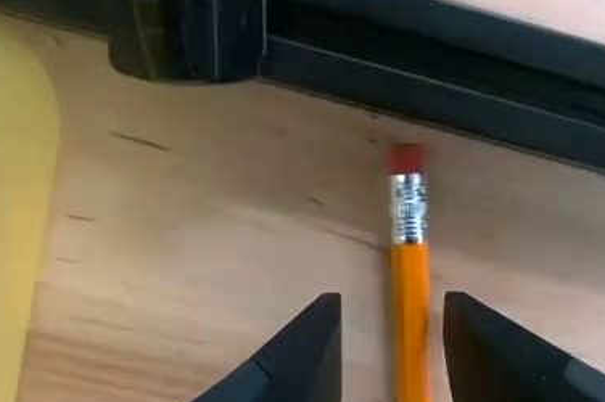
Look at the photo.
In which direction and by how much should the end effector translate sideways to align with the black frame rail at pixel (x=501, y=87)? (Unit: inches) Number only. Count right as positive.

+0.6

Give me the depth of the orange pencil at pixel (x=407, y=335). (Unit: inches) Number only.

4.4

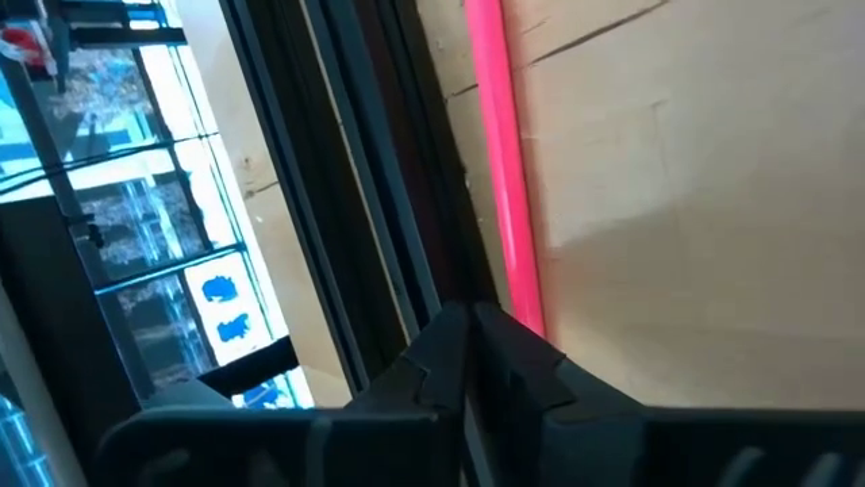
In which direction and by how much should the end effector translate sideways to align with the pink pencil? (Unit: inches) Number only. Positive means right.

+0.2

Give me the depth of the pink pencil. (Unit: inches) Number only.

3.7

